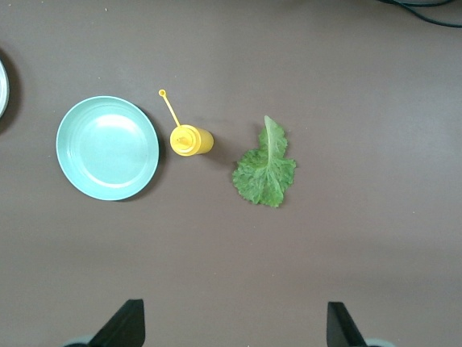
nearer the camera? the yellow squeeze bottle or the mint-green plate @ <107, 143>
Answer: the yellow squeeze bottle
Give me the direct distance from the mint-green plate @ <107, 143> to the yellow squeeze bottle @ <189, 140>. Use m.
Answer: 0.242 metres
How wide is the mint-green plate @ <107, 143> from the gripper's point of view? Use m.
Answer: 0.196 metres
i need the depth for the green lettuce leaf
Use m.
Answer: 0.606 metres
